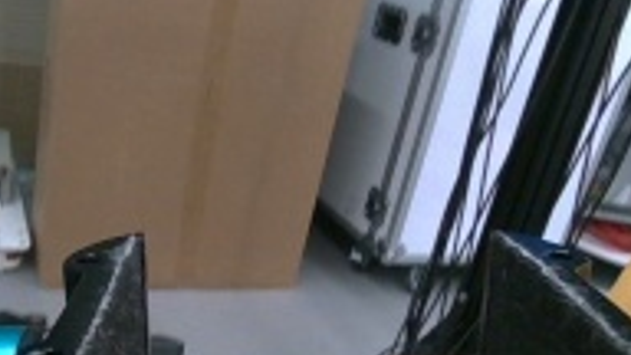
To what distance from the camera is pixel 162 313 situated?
1775 millimetres

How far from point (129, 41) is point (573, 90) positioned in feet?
3.029

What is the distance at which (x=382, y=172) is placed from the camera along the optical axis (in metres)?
2.185

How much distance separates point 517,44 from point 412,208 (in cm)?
78.9

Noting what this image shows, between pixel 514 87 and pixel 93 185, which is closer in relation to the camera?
pixel 514 87

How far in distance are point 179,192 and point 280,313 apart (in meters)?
0.436

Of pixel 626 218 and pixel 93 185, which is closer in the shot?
pixel 93 185

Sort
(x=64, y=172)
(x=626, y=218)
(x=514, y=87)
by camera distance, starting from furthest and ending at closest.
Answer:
(x=626, y=218)
(x=64, y=172)
(x=514, y=87)

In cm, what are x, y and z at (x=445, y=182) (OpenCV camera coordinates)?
(37.1, 2.0, 214.0)

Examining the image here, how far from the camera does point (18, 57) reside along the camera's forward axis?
2213mm

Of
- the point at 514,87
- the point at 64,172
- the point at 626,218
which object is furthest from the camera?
the point at 626,218

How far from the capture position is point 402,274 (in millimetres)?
2279

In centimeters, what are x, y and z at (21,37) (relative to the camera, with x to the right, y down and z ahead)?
(-91.5, -43.3, 219.9)

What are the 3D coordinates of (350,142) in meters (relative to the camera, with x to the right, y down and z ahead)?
(0.104, -0.104, 2.337)

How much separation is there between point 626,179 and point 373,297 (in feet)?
4.543

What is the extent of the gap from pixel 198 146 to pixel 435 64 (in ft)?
2.280

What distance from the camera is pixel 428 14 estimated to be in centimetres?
204.9

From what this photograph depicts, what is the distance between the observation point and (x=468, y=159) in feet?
4.037

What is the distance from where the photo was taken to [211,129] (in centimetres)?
178.3

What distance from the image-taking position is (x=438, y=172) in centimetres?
211.9

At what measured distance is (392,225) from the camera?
7.096 ft

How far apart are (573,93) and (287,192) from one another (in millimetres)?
849
